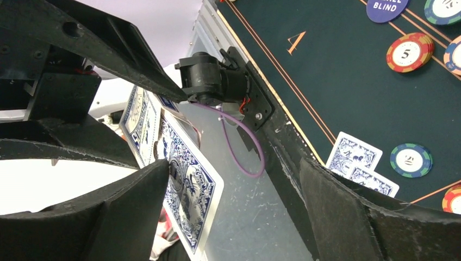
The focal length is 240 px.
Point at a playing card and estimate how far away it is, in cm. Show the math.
Position in the image: (351, 151)
Edge pixels: (332, 149), (373, 168)
Span in the image = √((373 − 332)² + (168 − 149)²) = 45 px
Actual span ≈ 6.0 cm
Depth = focal length × actual span ÷ span in the image = 240 × 6.0 ÷ 45 = 32.0 cm
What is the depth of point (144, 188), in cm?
10.8
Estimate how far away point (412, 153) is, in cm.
27.0
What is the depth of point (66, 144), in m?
0.168
